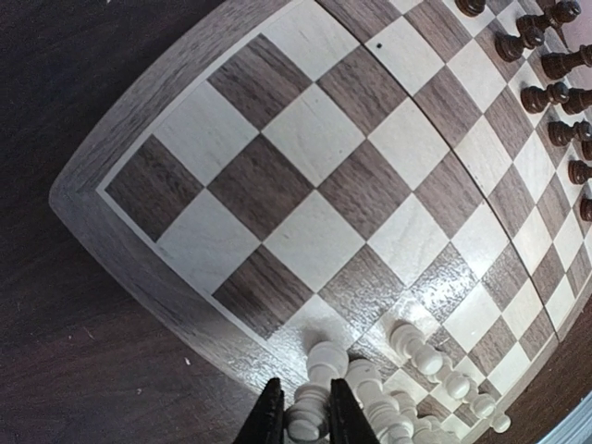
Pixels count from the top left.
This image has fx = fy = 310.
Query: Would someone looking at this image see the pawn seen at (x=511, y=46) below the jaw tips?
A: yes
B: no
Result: B
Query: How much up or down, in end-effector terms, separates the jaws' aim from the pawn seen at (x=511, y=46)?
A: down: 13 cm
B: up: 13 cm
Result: B
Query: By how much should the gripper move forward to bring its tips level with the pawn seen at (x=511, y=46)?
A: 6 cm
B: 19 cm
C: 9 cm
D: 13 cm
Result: C
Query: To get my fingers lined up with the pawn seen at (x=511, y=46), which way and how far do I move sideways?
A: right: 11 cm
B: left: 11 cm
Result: A
